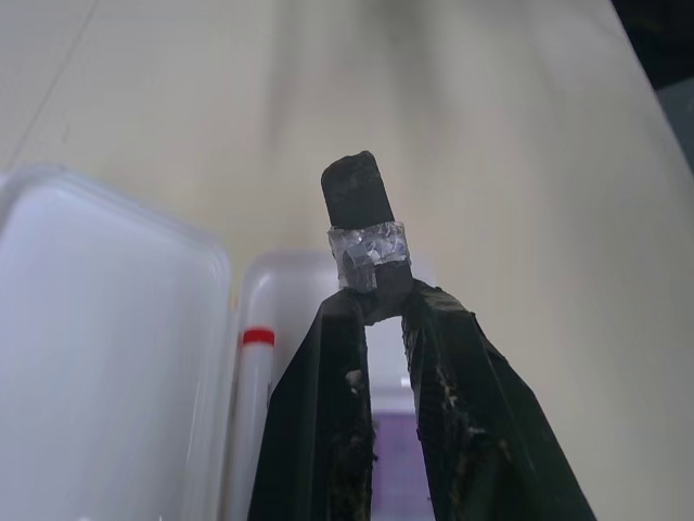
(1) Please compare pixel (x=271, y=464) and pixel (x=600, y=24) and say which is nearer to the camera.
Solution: Pixel (x=271, y=464), by the look of it.
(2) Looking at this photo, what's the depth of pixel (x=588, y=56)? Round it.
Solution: Pixel (x=588, y=56) sits about 29 centimetres away.
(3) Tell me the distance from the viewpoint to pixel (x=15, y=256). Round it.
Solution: Around 13 centimetres.
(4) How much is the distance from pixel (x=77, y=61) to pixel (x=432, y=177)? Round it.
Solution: My estimate is 26 centimetres.
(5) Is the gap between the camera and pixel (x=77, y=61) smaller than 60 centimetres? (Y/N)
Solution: Y
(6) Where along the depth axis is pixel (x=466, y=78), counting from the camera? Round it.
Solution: It's about 28 centimetres away.
